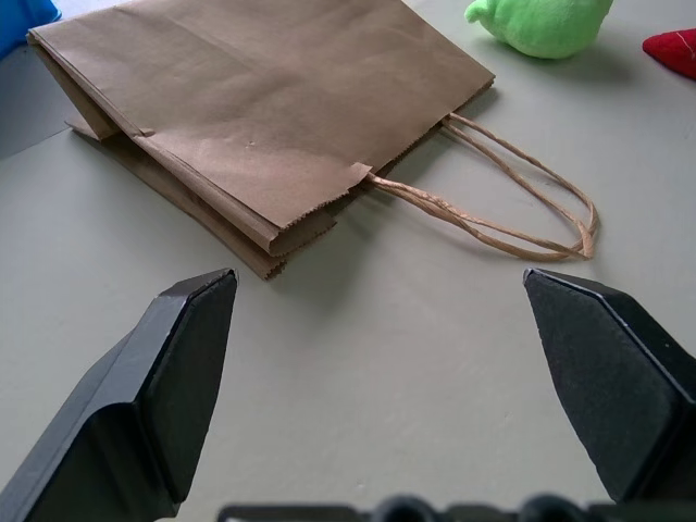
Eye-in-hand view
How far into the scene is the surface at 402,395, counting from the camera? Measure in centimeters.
14.5 centimeters from the camera.
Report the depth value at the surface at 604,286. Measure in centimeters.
I'd estimate 8.2 centimeters.
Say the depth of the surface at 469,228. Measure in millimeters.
It's roughly 192 millimeters from the lens.
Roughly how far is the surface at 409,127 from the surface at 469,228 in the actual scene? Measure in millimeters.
approx 68 millimeters
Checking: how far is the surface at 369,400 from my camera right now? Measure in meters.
I'd say 0.143 meters.
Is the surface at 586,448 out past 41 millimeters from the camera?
Yes
